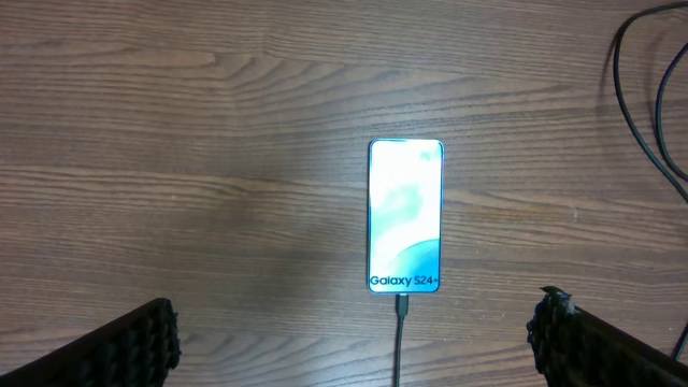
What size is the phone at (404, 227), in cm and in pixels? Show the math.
Physical span ~ 15.6 cm
Edge pixels: (404, 293), (406, 140)
Span in pixels = sqrt((406 - 404)**2 + (293 - 140)**2) = 153 px
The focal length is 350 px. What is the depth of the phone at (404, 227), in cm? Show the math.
Distance from the camera = focal length * physical span / span in pixels = 350 * 15.6 / 153 = 35.7 cm
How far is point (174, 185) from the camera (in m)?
0.35
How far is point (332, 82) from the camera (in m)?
0.35
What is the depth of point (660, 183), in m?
0.38
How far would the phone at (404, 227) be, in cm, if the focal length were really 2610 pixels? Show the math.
Distance from the camera = focal length * physical span / span in pixels = 2610 * 15.6 / 153 = 266.1 cm
